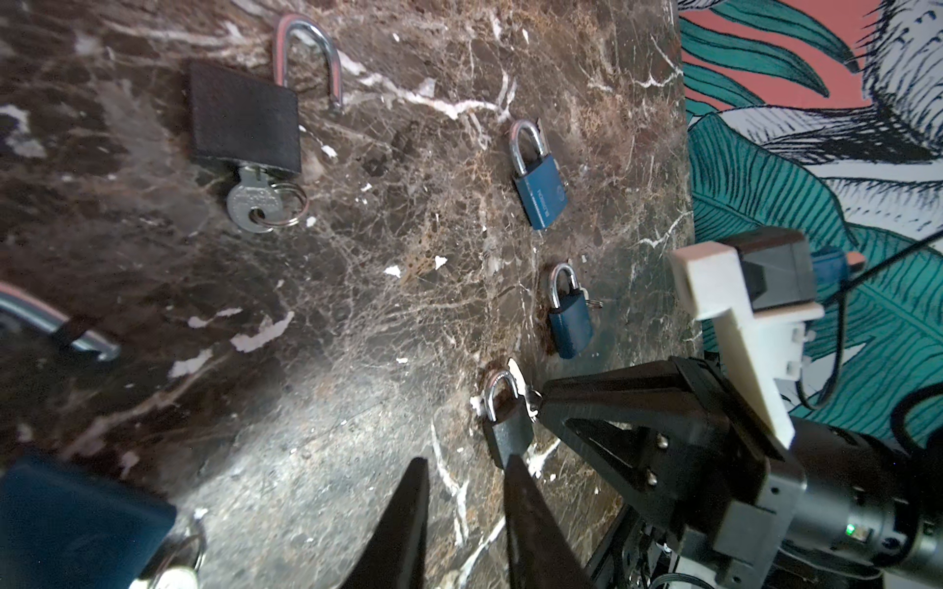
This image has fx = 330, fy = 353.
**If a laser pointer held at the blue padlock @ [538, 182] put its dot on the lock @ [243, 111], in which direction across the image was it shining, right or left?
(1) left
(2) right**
1

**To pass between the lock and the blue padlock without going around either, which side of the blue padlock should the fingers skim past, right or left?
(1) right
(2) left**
2

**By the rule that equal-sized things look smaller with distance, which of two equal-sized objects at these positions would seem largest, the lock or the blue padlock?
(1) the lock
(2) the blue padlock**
1

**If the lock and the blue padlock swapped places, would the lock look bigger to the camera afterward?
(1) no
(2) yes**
1

